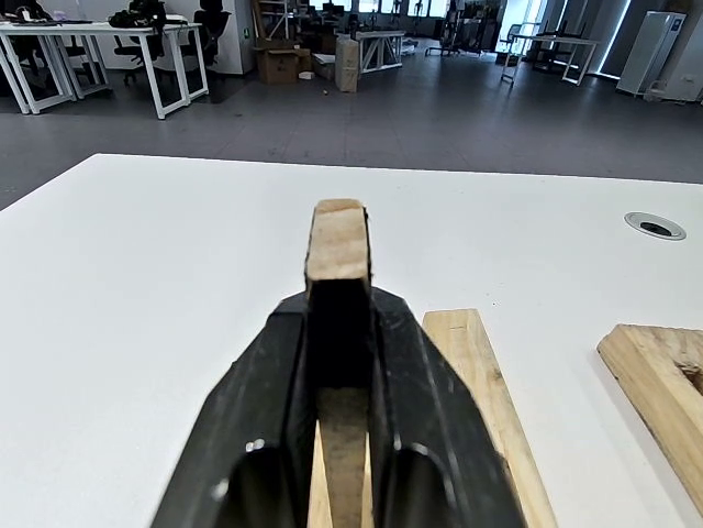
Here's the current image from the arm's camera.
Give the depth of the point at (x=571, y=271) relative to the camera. 300 mm.
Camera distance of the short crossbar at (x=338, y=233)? 73 mm.
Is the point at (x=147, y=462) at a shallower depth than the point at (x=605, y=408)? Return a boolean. True
